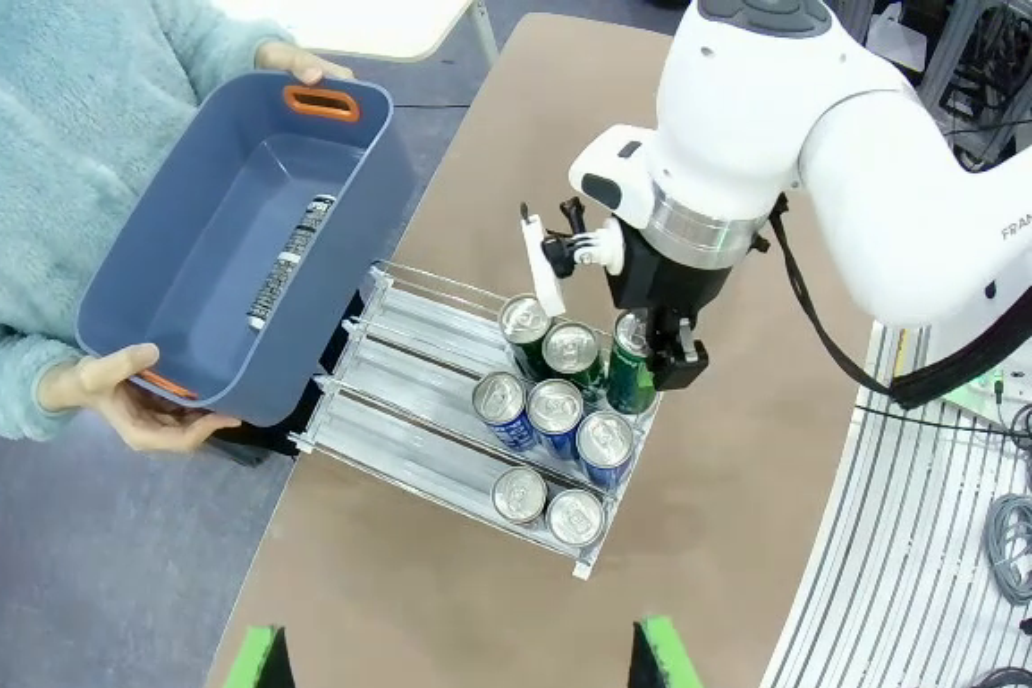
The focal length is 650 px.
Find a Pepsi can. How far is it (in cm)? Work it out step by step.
Pixel: (605, 436)
Edge pixels: (580, 451), (632, 451)
Apparent size = 632 - 580 = 52 px
Physical size ≈ 4.6 cm
Distance from the camera = focal length * physical size / apparent size = 650 * 4.6 / 52 = 57.5 cm
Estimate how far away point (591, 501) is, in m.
0.561
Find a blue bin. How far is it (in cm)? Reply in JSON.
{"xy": [270, 143], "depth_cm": 62.7}
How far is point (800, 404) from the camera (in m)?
0.655
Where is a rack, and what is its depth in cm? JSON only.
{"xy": [394, 415], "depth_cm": 75.4}
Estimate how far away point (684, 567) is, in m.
0.649
